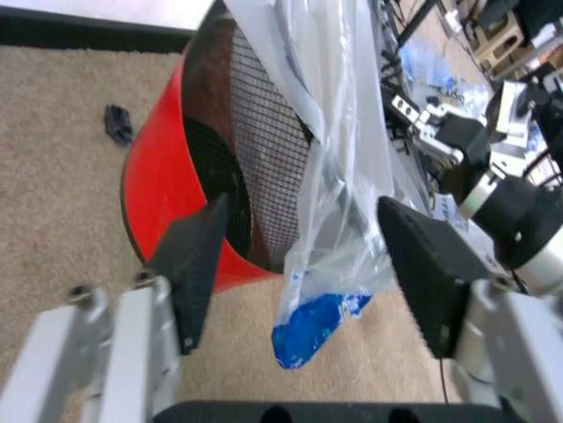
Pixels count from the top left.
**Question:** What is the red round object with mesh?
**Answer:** A trash bin

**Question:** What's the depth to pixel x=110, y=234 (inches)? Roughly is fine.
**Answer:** 17 inches

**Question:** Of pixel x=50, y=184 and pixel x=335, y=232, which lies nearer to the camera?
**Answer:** pixel x=335, y=232

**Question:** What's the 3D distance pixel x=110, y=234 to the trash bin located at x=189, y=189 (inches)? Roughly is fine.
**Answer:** 11 inches

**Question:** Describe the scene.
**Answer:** A clear plastic bag with a blue patch at its lower end hangs between two dark gripper fingers. Behind it is a red and black mesh bin on a beige carpet, with a small dark scrap lying nearby. Black and white robotic equipment and other clutter fill the upper right.

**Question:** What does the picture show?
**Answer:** A wrist-camera view shows a clear plastic bag between gripper fingers, in front of a red mesh bin on a carpeted floor.

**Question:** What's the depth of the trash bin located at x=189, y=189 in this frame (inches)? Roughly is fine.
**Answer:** 9 inches

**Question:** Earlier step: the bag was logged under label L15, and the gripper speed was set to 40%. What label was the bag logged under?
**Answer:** The bag was logged under label L15.

